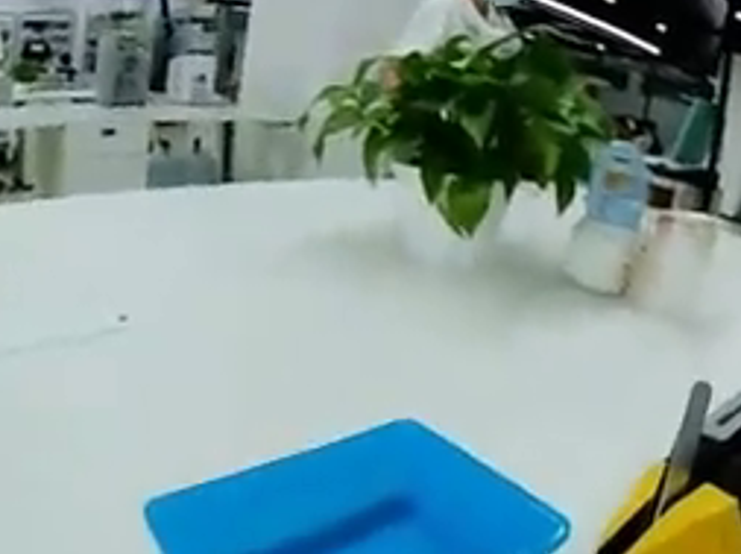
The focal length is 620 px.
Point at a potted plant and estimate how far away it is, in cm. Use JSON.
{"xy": [461, 118], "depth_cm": 68.0}
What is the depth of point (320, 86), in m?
2.85
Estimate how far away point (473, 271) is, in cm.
83.7
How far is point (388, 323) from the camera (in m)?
0.62
